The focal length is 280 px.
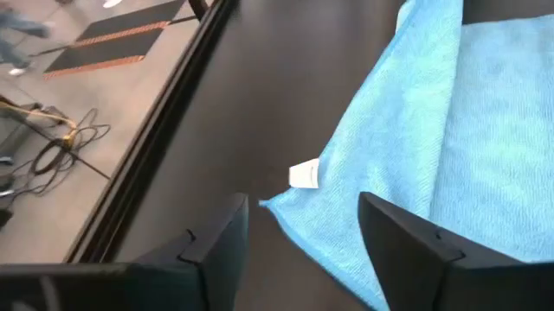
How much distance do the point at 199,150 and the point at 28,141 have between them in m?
2.740

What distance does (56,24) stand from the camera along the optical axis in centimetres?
385.4

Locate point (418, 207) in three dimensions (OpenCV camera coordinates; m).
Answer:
(0.090, 0.032, 0.180)

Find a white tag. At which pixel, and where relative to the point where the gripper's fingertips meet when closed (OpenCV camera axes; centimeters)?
[304, 174], offset (1.0, -0.6, 11.5)

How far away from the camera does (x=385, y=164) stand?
0.206 meters

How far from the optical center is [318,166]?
0.738ft

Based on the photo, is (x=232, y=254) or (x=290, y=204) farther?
(x=290, y=204)

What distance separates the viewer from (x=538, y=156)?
7.06 inches

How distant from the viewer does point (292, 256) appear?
0.641ft

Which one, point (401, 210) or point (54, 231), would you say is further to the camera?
point (54, 231)

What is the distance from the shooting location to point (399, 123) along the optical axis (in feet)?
0.722

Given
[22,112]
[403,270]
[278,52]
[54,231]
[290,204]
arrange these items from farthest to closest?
1. [22,112]
2. [54,231]
3. [278,52]
4. [290,204]
5. [403,270]

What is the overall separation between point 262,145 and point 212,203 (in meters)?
0.069

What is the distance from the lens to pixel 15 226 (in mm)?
1683

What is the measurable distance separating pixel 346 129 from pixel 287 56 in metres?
0.146

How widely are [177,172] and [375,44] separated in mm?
242

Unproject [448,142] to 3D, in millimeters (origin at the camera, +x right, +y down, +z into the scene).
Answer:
(124, -12, 204)

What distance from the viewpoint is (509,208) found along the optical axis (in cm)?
16.8
